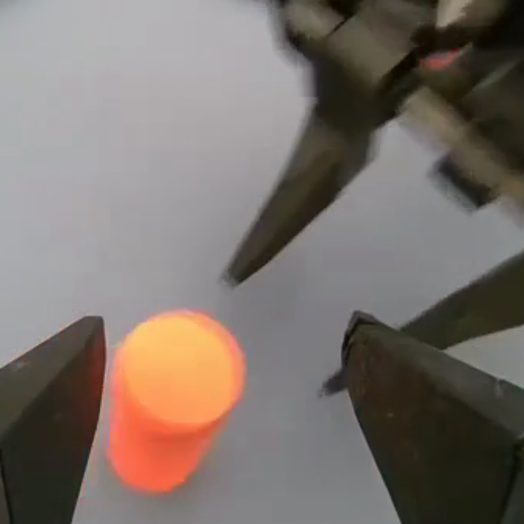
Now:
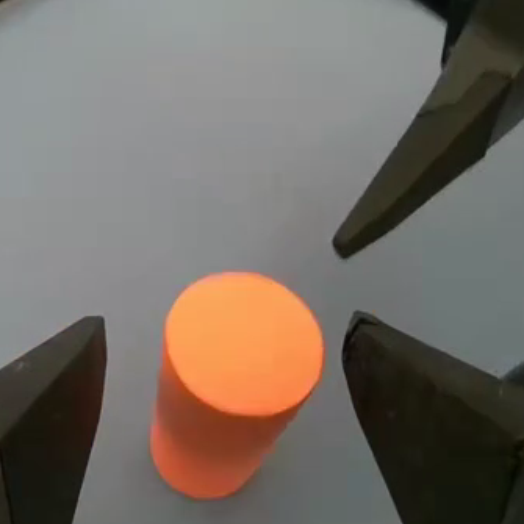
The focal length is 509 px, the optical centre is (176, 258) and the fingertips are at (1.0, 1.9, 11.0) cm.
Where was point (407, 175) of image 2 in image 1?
[275, 223]
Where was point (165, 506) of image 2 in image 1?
[121, 498]
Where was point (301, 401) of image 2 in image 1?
[224, 413]
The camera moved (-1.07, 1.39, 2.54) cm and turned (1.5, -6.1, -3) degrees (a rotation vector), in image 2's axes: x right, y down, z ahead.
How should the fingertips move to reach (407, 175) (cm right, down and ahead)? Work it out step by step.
In image 1: (275, 223)
Lens distortion: small
Without the rotation = (275, 223) rotated by (-1.5, 6.1, 3) degrees = (334, 242)
Parallax in x = 334 - 407 = -73 px
Pixels from centre = 334 - 176 = 158 px
Depth = (focal length * move right - pixels from centre * move ahead) / parallax = (509 * (-1.07) - 158 * 2.54) / (-73) = (-544.63 - 401.32) / (-73) = -945.95 / (-73) = 13.0 cm
Right of the camera = (x - centre x) * depth / focal length = (407 - 176) * 13.0 / 509 = 5.9 cm
Down from the camera = (y - centre y) * depth / focal length = (175 - 258) * 13.0 / 509 = -2.1 cm
Offset = (right, down, depth) - fingertips = (5.9, -2.1, 13.0) - (1.0, 1.9, 11.0) = (4.9, -4.0, 2.0) cm
Between the fingers? no
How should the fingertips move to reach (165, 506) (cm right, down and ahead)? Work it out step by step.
In image 1: (121, 498)
Lens distortion: small
Without the rotation = (121, 498) rotated by (-1.5, 6.1, 3) degrees = (162, 511)
Parallax in y = 511 - 506 = 5 px, too small to triangulate
Depth by eye ~ 12.9 cm
Right of the camera = (x - centre x) * depth / focal length = (165 - 176) * 12.9 / 509 = -0.3 cm
Down from the camera = (y - centre y) * depth / focal length = (506 - 258) * 12.9 / 509 = 6.3 cm
Offset = (right, down, depth) - fingertips = (-0.3, 6.3, 12.9) - (1.0, 1.9, 11.0) = (-1.3, 4.4, 1.9) cm
Between the fingers? no
